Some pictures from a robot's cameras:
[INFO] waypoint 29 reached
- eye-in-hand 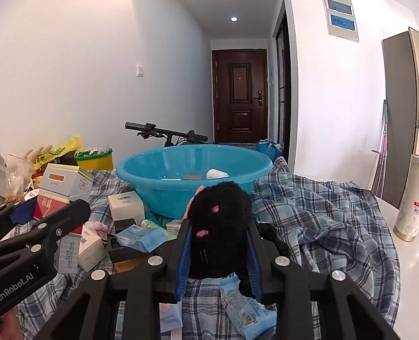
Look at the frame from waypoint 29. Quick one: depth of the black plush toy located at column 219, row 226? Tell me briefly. It's 4.1 in away.
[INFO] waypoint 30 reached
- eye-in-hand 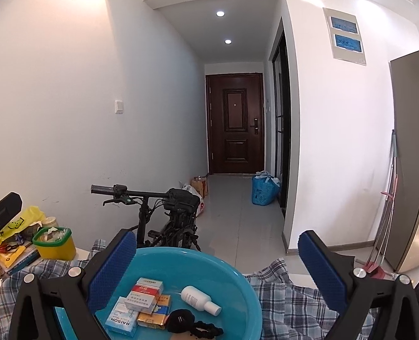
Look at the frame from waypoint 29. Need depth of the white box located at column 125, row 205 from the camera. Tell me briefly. Approximately 12.6 in.
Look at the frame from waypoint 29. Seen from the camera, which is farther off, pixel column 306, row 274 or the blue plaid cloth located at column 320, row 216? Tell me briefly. The blue plaid cloth located at column 320, row 216 is farther.
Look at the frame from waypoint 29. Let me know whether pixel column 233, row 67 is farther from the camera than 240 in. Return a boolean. False
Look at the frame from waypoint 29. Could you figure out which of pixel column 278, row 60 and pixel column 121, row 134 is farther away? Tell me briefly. Pixel column 278, row 60 is more distant.
